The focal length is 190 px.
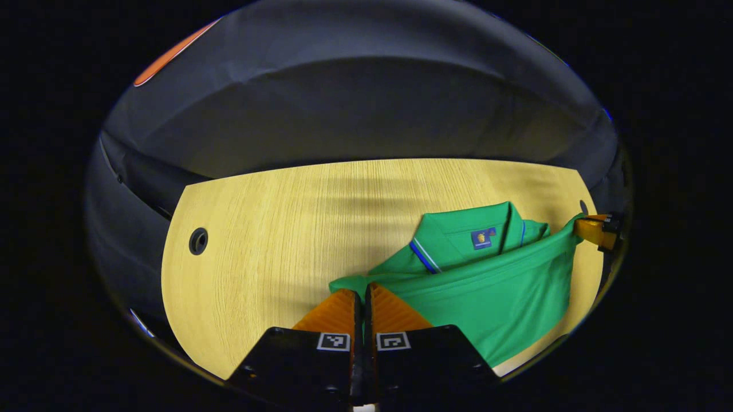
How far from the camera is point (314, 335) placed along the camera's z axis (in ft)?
0.206

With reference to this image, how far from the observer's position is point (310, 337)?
0.197ft

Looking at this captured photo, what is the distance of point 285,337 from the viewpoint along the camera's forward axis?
0.185 feet

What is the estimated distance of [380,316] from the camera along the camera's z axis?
90mm

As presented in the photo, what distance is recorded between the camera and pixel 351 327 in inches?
3.12

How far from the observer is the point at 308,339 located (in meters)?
0.059

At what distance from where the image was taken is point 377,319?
0.087 m
